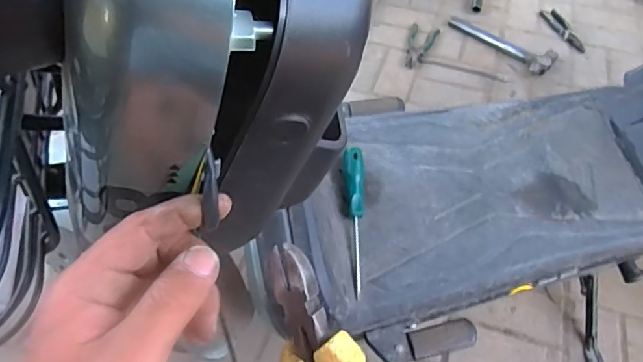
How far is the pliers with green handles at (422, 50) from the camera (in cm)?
133.9
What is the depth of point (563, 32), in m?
1.391
